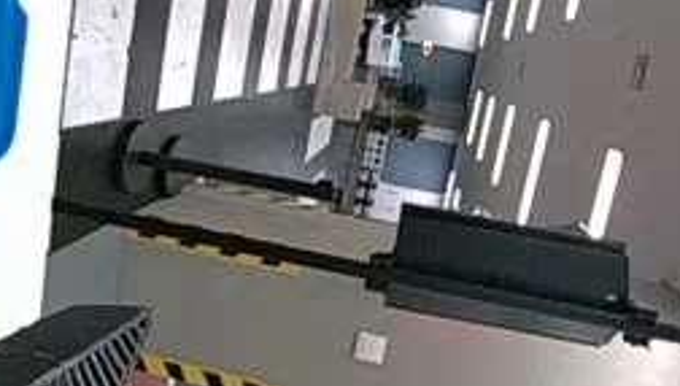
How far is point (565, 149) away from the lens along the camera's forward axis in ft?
18.586

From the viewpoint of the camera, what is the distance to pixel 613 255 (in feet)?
5.770

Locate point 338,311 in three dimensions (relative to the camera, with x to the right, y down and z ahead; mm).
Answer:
(-2, 514, 2598)

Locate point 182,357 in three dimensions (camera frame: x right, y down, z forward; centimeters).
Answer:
(-71.3, 74.3, 274.6)

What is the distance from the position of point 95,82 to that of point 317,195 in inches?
39.38

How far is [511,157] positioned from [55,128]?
25.471ft

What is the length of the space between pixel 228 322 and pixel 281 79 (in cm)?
280.0

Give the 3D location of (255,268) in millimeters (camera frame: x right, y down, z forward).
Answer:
(-368, 326, 2607)

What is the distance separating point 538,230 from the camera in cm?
180.4

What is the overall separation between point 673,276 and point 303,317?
2.027 m

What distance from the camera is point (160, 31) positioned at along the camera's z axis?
2.542 meters

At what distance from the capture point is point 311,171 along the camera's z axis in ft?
26.363

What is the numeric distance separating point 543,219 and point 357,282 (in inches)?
155.57

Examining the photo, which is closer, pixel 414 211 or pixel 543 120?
pixel 414 211

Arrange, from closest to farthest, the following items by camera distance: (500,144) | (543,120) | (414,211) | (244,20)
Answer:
(414,211), (244,20), (543,120), (500,144)

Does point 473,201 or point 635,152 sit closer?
point 635,152

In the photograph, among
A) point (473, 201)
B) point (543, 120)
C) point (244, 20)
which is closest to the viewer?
point (244, 20)

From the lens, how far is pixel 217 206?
2.995m

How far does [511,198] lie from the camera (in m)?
7.474

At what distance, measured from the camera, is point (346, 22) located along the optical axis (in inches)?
293.15

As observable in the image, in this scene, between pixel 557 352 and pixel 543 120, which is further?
pixel 543 120

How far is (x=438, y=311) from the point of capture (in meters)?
1.889

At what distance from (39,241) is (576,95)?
18.927ft
